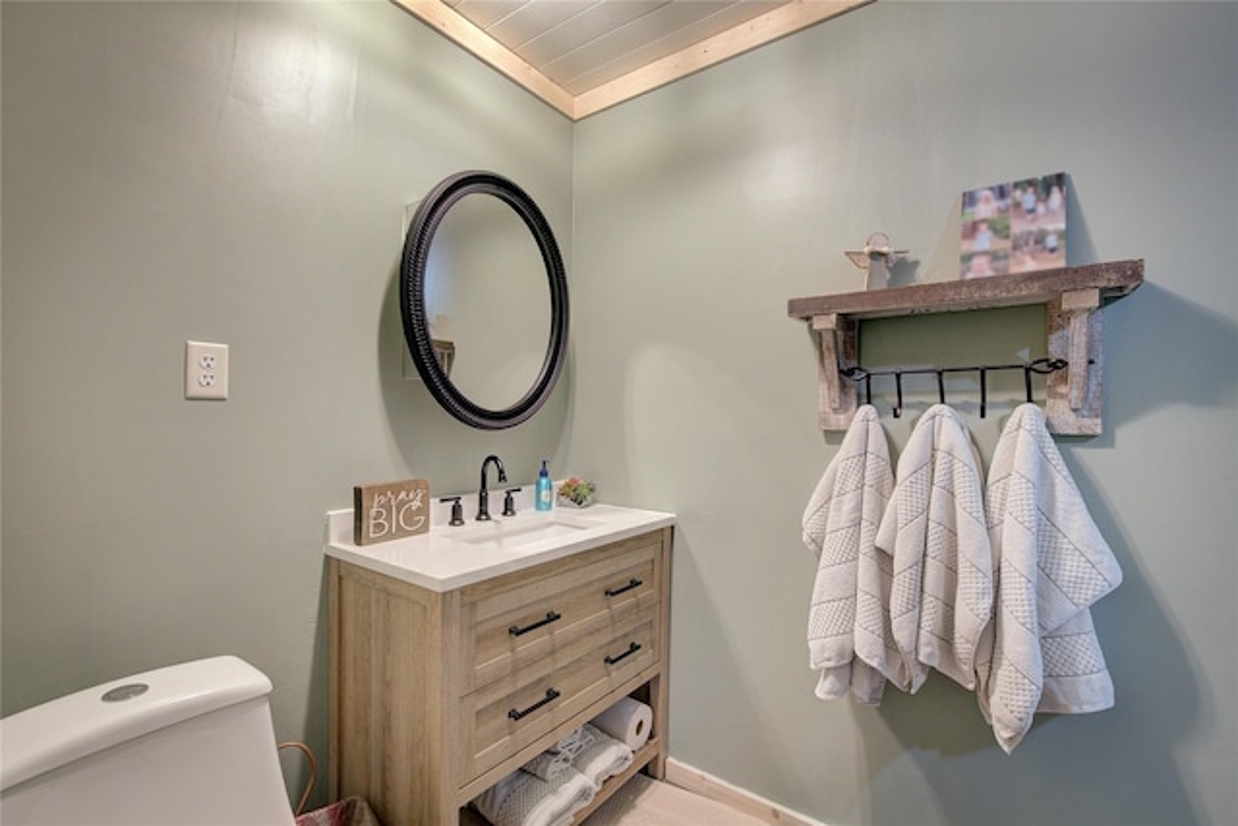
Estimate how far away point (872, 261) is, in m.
1.490
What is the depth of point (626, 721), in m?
1.802
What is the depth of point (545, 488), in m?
1.945
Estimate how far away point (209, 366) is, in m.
1.234
